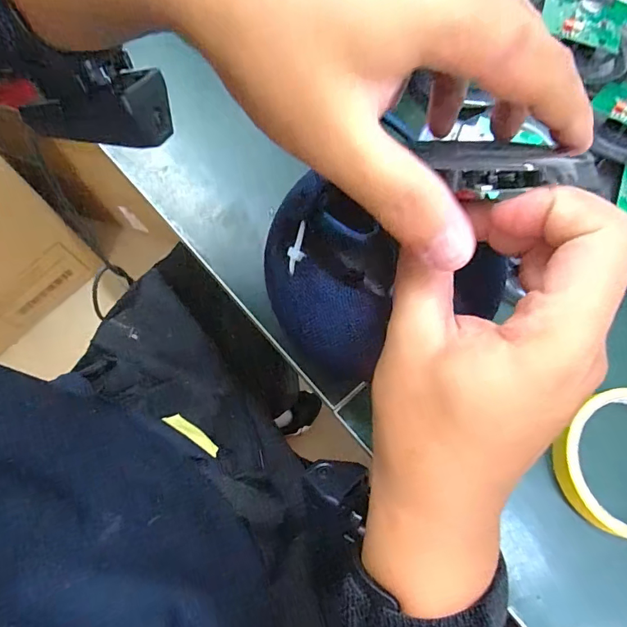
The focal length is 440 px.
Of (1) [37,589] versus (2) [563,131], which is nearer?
(2) [563,131]

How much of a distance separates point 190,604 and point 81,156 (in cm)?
96.6

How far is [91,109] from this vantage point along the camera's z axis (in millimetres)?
224

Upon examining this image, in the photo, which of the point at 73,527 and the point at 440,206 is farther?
the point at 73,527

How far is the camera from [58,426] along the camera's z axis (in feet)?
0.939

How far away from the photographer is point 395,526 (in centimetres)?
17.2

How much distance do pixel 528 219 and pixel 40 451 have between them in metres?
0.296

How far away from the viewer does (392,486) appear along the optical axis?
0.568 feet

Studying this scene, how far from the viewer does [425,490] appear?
16.3cm

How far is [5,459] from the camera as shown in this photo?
0.249m

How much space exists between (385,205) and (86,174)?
1047 mm

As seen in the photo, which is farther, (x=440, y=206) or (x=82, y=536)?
(x=82, y=536)

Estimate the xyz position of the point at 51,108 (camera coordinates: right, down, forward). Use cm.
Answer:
(-13.1, -10.2, 22.7)

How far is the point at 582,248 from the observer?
0.139 m

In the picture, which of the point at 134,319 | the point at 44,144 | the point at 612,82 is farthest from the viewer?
the point at 44,144

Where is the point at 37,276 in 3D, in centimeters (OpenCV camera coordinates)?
(-63.2, -8.2, 101.5)

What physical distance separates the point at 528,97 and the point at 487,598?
19.5 cm

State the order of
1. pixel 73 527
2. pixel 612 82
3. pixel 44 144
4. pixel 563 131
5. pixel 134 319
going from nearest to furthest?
pixel 563 131 < pixel 73 527 < pixel 612 82 < pixel 134 319 < pixel 44 144

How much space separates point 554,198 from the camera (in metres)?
0.150

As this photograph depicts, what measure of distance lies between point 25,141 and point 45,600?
3.306 feet

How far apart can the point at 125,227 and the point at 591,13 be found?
3.529ft

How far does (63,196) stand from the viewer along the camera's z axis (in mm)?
1063

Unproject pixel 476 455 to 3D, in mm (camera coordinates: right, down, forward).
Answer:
(58, 51, 152)
